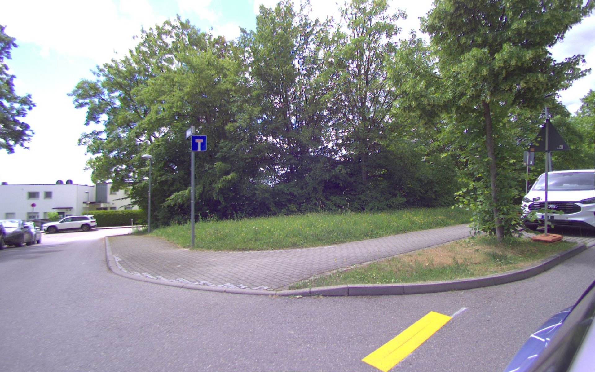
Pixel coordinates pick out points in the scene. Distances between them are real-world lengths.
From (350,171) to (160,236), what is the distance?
11325 mm

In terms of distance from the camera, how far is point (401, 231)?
9.43m

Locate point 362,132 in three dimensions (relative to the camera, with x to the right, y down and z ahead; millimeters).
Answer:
(3694, -2560, 16461)

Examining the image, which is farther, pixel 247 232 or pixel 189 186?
pixel 189 186

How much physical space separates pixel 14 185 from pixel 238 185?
137 ft

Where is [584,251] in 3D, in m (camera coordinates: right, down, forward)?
(6.32, 1.44, 6.68)

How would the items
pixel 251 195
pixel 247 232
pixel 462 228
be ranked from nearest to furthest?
pixel 247 232 → pixel 462 228 → pixel 251 195

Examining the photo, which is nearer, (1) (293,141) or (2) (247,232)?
(2) (247,232)

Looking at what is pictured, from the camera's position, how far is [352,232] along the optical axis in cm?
860

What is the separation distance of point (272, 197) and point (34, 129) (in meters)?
12.7

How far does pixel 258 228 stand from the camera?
8924mm

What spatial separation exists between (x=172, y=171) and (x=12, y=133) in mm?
7512

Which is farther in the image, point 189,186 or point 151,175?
point 151,175

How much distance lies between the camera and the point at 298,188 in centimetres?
1759

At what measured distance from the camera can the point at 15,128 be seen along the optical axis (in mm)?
14994

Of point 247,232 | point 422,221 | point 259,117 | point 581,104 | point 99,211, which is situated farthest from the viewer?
point 99,211

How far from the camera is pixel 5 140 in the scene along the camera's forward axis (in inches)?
646

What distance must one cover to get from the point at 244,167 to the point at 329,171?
15.8ft

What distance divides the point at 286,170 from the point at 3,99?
16.4 metres

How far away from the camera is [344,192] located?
17.4 meters

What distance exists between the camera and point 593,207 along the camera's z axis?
848 cm

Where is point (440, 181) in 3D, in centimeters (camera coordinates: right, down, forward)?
(885, -3, 1849)

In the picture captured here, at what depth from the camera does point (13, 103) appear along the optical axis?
1613 cm
